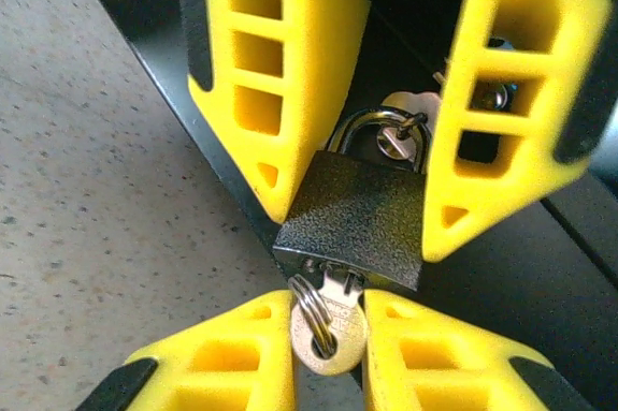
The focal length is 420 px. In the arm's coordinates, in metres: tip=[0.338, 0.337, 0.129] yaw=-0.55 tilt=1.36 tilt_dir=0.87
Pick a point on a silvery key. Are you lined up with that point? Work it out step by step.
Silvery key: pixel (339, 336)
Spot straight below the gripper: (330, 313)
Error right in the image ≈ -0.004 m
Error up in the image ≈ -0.009 m
Image right, in the arm's axes = (cos(yaw), sin(yaw)) = (cos(-0.55), sin(-0.55)) = (0.853, -0.523)
Image up, in the arm's axes = (-sin(yaw), cos(yaw)) = (0.523, 0.853)
Move = error right · image right + error up · image up = -0.004 · (0.853, -0.523) + (-0.009) · (0.523, 0.853) = (-0.008, -0.006) m
Target = tip + move = (0.338, 0.337) + (-0.008, -0.006) = (0.330, 0.331) m
Length of the move = √((-0.008)² + (-0.006)²) = 0.010 m
Lined up (within 0.02 m)? 0.010 < 0.02, so yes
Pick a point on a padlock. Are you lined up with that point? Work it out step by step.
Padlock: pixel (360, 218)
Spot straight below the gripper: (330, 313)
Error right in the image ≈ -0.006 m (measured parallel to the ground, though from here the point appears right of the landing spot)
Error up in the image ≈ 0.012 m
Image right, in the arm's axes = (cos(yaw), sin(yaw)) = (cos(-0.55), sin(-0.55)) = (0.853, -0.523)
Image up, in the arm's axes = (-sin(yaw), cos(yaw)) = (0.523, 0.853)
Move = error right · image right + error up · image up = -0.006 · (0.853, -0.523) + 0.012 · (0.523, 0.853) = (0.001, 0.013) m
Target = tip + move = (0.338, 0.337) + (0.001, 0.013) = (0.339, 0.350) m
Length of the move = √(0.001² + 0.013²) = 0.013 m
Lined up (within 0.02 m)? 0.013 < 0.02, so yes
